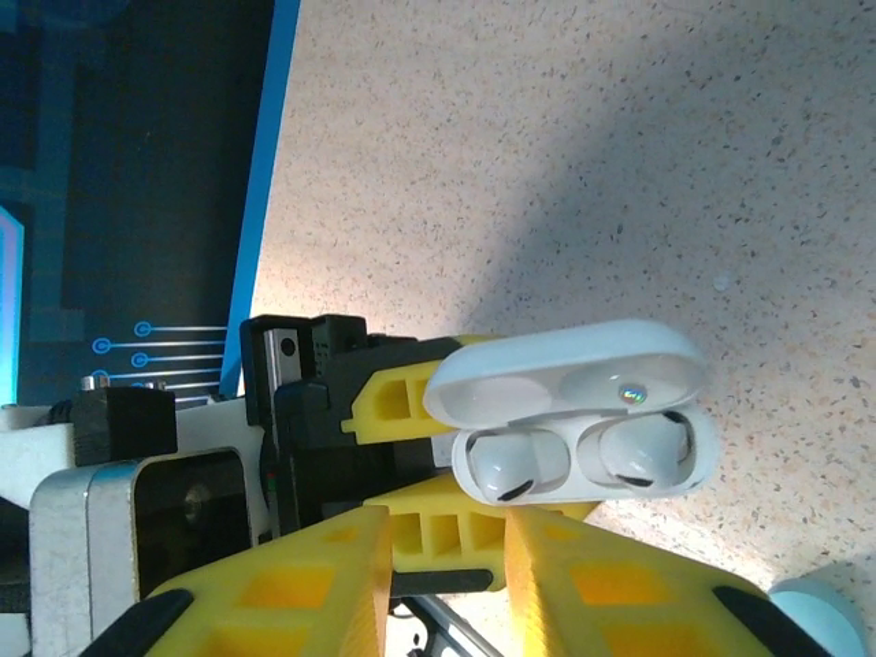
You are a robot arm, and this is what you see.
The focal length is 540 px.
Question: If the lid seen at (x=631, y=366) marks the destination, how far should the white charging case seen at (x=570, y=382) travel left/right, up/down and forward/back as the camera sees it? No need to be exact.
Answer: 1 cm right; 0 cm up; 1 cm back.

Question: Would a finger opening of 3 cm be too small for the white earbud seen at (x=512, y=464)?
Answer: No.

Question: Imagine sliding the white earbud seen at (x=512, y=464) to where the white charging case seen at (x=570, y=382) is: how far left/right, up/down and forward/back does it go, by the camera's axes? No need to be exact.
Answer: 1 cm right; 2 cm up; 1 cm back.

